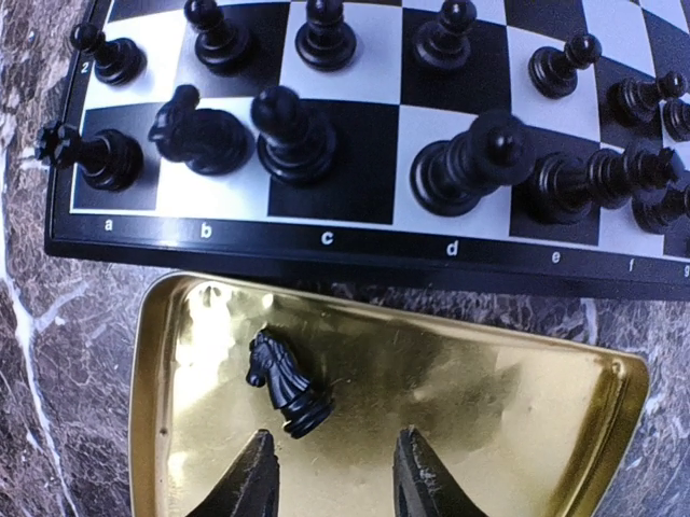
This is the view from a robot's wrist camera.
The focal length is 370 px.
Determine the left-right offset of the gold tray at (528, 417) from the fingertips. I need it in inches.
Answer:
Looks like 2.6 inches to the right.
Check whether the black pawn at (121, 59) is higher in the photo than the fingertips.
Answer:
Yes.
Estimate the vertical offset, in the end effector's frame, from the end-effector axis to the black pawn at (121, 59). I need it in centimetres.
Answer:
The gripper should go 10.3 centimetres up.
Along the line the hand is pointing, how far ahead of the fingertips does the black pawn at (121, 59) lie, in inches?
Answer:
Something like 1.5 inches.
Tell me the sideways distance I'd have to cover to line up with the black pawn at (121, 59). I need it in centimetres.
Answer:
Estimate: 6.2 centimetres to the left.
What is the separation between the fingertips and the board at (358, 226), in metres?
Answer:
My estimate: 0.060 metres.
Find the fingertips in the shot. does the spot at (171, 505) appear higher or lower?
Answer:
The spot at (171, 505) is lower in the shot.
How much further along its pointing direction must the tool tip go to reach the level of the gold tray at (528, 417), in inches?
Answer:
About 0.5 inches along the axis.
